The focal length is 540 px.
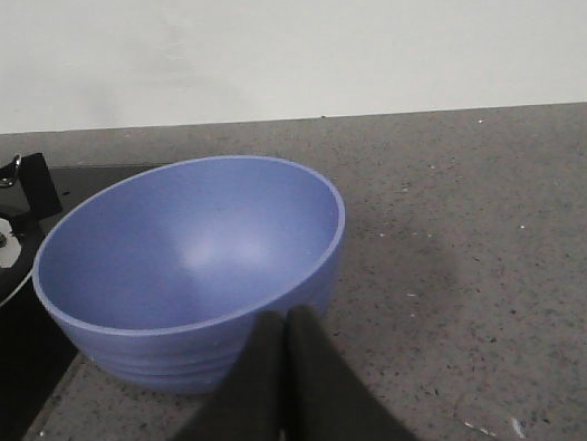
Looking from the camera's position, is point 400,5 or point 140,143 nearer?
point 400,5

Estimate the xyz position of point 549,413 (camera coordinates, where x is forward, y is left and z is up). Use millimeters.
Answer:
(241, -110, -83)

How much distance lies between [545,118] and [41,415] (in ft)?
1.452

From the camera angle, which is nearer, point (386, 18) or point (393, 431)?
point (393, 431)

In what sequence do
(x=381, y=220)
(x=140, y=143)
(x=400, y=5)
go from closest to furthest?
(x=381, y=220) < (x=400, y=5) < (x=140, y=143)

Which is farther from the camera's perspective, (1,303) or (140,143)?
(140,143)

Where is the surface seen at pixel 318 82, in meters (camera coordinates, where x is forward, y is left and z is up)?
(0.542, -0.025, 0.138)

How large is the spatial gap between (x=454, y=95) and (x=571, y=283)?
0.273 m

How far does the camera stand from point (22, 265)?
1.193 ft

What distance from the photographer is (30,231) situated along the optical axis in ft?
1.290

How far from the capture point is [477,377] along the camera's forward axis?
261 mm

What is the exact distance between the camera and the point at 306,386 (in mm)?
83

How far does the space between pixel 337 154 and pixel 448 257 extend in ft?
0.547

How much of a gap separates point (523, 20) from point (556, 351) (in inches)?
13.15

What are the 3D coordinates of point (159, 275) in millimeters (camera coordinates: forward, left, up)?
(320, 79, -32)

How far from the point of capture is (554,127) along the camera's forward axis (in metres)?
0.466

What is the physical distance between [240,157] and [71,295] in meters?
0.120

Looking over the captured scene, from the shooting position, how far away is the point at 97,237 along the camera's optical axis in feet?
0.980

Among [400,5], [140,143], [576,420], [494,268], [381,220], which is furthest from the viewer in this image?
[140,143]

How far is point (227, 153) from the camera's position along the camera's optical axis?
0.497m

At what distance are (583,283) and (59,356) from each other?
29.0cm

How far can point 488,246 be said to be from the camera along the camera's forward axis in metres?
0.343

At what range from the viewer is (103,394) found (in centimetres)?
28.0
